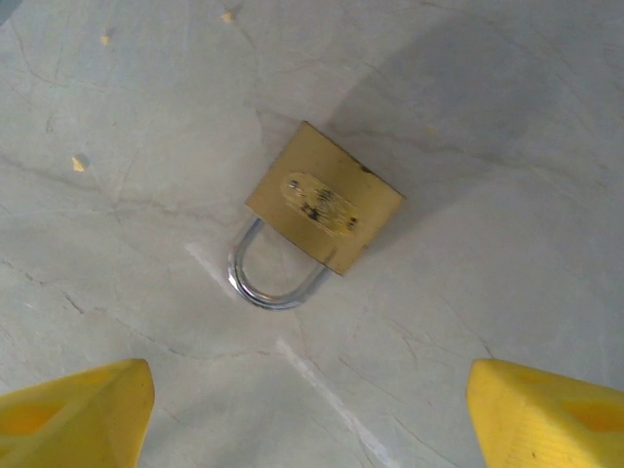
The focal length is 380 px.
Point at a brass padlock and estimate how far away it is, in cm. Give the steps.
Pixel: (317, 195)
Edge pixels: (253, 192), (349, 266)
Span in the image = √((349 − 253)² + (266 − 192)²) = 121 px
True span ≈ 4.6 cm
Distance = focal length × true span ÷ span in the image = 380 × 4.6 ÷ 121 = 14.4 cm
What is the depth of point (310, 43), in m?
0.14
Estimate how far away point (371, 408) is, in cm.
17.7
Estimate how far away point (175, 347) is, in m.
0.18
